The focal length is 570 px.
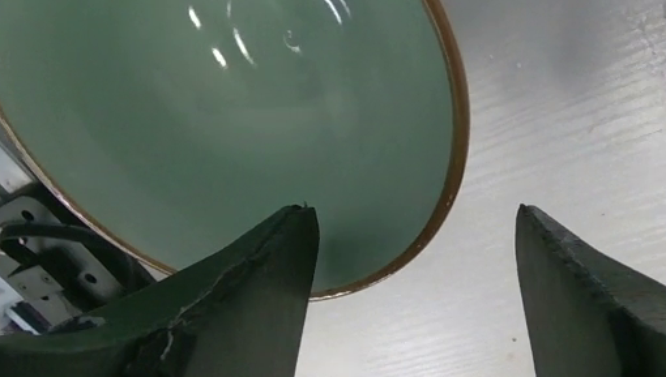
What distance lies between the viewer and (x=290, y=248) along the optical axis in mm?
125

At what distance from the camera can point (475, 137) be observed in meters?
0.180

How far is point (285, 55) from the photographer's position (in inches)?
5.92

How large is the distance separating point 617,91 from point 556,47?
0.89 inches

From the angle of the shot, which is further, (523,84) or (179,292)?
(523,84)

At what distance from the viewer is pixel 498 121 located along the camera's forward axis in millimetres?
174

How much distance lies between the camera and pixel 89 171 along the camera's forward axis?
0.160 meters

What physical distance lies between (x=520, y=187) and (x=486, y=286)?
0.158ft

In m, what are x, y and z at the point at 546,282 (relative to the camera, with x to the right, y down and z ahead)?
(0.042, 0.019, 0.108)

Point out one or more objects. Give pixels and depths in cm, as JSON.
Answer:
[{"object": "pale green bowl", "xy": [210, 52], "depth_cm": 15.3}]

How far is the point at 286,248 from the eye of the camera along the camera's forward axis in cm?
12.2

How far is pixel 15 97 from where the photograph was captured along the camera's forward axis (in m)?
0.149

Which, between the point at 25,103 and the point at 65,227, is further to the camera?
the point at 65,227

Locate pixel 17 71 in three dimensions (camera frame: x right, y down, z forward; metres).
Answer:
(-0.074, -0.028, 0.146)

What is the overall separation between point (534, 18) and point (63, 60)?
0.404 feet

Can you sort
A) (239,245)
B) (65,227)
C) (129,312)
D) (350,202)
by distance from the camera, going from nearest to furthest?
(129,312) → (239,245) → (350,202) → (65,227)

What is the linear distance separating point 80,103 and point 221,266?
0.075 metres

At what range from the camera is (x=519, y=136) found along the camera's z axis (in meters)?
0.174
